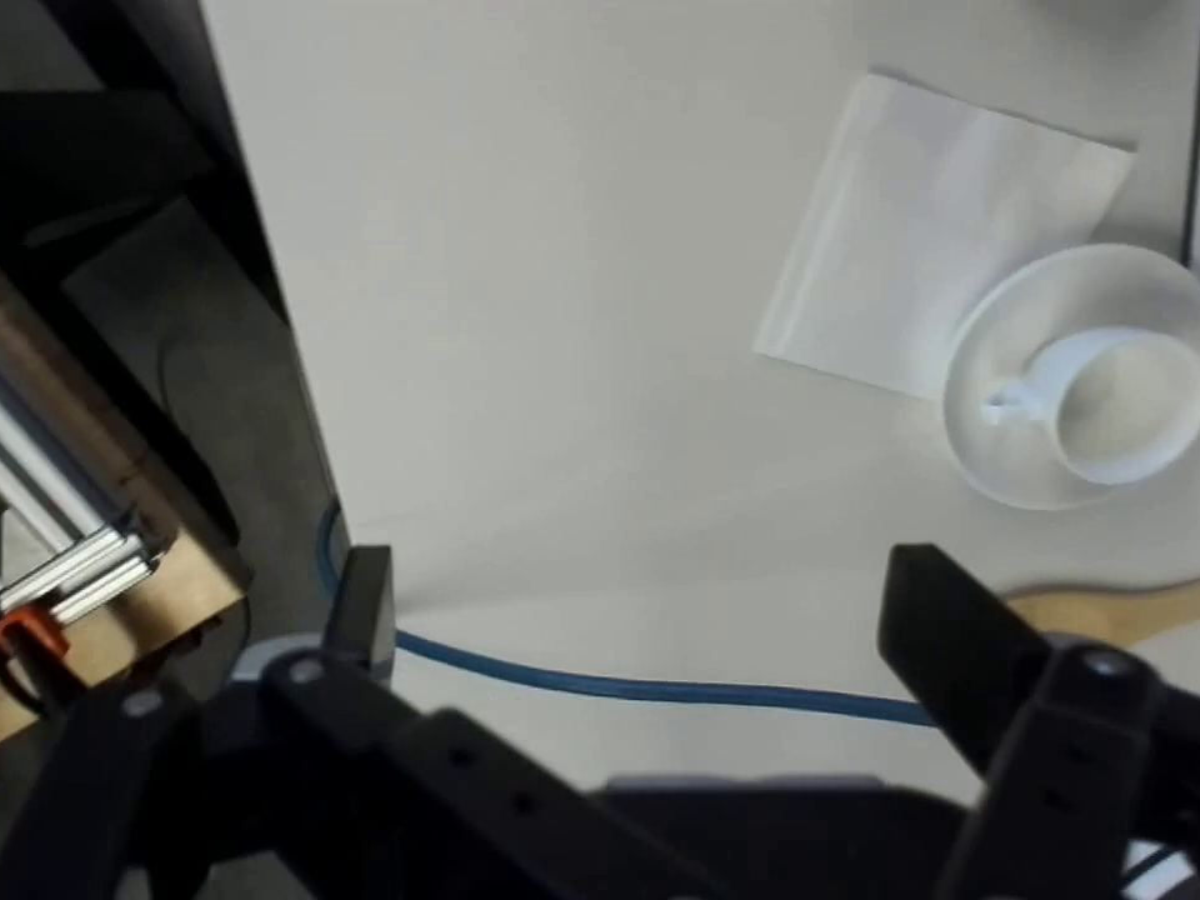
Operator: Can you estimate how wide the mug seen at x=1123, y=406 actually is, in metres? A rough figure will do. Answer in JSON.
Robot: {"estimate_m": 0.08}
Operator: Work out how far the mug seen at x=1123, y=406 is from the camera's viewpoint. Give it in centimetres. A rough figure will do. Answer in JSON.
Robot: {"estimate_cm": 41}
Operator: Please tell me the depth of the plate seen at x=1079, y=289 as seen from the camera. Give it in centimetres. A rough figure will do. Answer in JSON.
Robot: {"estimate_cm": 39}
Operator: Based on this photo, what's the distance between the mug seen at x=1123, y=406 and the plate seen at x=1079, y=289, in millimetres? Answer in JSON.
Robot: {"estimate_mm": 61}
